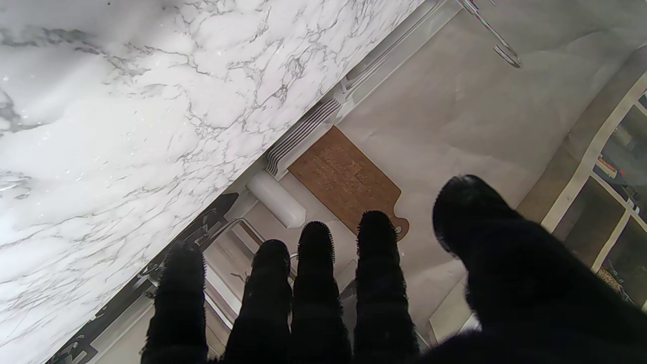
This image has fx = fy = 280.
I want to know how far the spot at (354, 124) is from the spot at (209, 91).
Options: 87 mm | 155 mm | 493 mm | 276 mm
493 mm
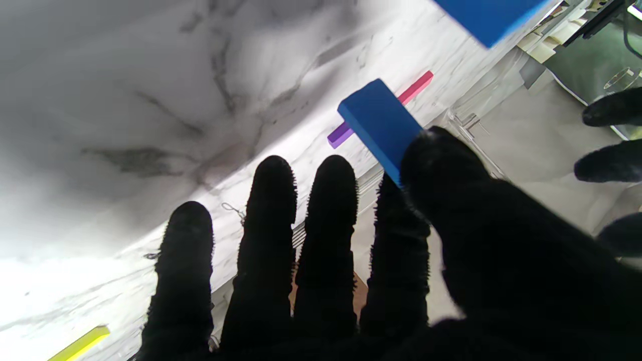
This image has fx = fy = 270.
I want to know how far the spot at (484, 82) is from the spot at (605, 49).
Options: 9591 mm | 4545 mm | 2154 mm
2154 mm
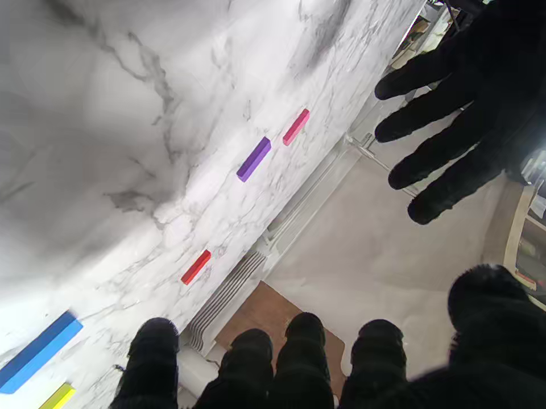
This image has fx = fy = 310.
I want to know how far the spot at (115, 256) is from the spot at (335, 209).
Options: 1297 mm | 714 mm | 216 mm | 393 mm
714 mm
